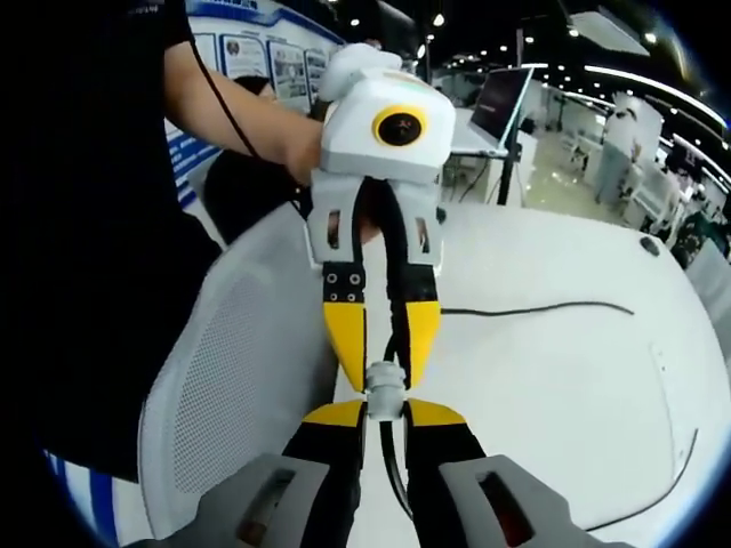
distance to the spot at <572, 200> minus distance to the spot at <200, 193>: 1.63 meters.
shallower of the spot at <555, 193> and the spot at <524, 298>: The spot at <524, 298>.
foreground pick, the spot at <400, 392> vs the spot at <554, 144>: The spot at <400, 392>.
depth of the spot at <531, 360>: 0.27 meters.
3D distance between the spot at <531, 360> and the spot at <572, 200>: 3.24 meters.
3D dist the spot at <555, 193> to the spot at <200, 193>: 3.48 meters.
